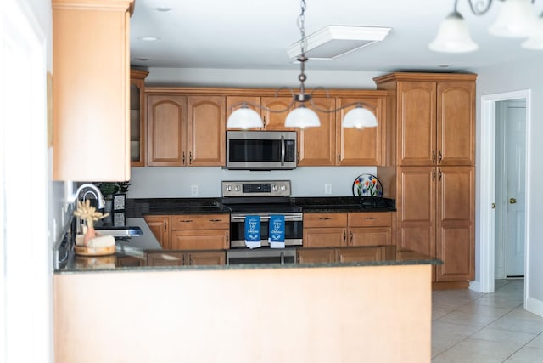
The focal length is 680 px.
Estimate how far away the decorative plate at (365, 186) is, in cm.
732.4
